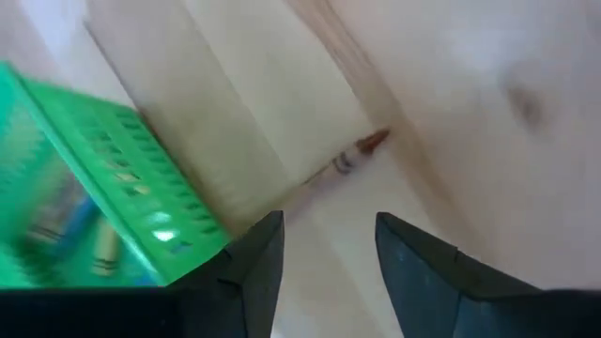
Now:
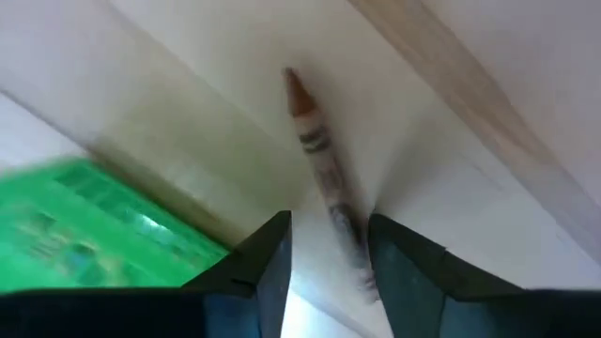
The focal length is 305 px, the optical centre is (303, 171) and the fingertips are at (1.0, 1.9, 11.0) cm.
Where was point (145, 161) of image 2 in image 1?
[175, 129]
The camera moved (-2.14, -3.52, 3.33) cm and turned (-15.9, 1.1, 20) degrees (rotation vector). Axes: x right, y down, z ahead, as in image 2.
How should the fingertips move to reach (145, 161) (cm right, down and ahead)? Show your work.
Match in image 1: (175, 129)
Lens distortion: small
Without the rotation = (175, 129) rotated by (15.9, -1.1, -20) degrees = (138, 91)
Parallax in y = 91 - 161 = -70 px
Pixels from centre = 91 - 171 = -80 px
Depth = (focal length × move down - pixels from centre × move ahead) / parallax = (305 × (-3.52) - (-80) × 3.33) / (-70) = (-1073.6 - (-266.4)) / (-70) = -807.2 / (-70) = 11.5 cm
Right of the camera = (x - centre x) × depth / focal length = (145 - 303) × 11.5 / 305 = -6.0 cm
Down from the camera = (y - centre y) × depth / focal length = (161 - 171) × 11.5 / 305 = -0.4 cm
From the fingertips = (right, down, depth) - fingertips = (-6.0, -0.4, 11.5) - (1.0, 1.9, 11.0) = (-7.0, -2.3, 0.5) cm
Is that point where the fingertips would close? no
